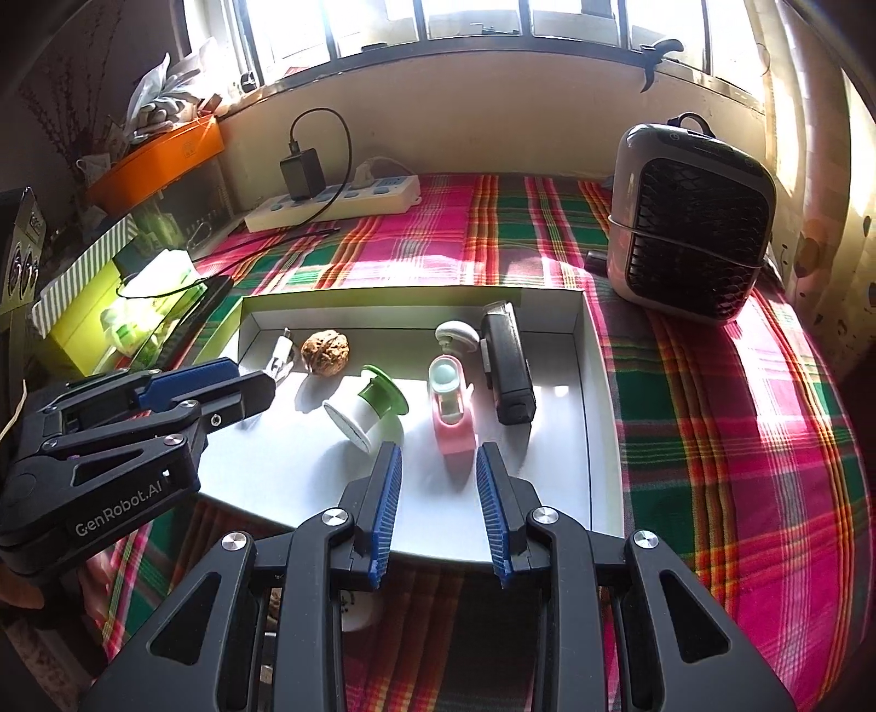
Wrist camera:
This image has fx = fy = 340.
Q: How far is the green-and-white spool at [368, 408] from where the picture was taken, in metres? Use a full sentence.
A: From where the picture was taken, the green-and-white spool at [368, 408] is about 0.158 m away.
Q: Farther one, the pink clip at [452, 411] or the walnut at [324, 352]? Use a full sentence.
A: Given the pink clip at [452, 411] and the walnut at [324, 352], the farther one from the lens is the walnut.
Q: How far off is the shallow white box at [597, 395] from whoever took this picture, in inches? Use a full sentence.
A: Looking through the camera, the shallow white box at [597, 395] is about 5.8 in away.
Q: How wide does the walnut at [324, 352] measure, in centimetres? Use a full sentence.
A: Side to side, the width of the walnut at [324, 352] is about 3.0 cm.
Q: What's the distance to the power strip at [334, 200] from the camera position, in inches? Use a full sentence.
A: Seen from the camera, the power strip at [334, 200] lies at a depth of 14.6 in.
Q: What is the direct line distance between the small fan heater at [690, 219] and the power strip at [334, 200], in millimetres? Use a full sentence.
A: The Euclidean distance from the small fan heater at [690, 219] to the power strip at [334, 200] measures 378 mm.
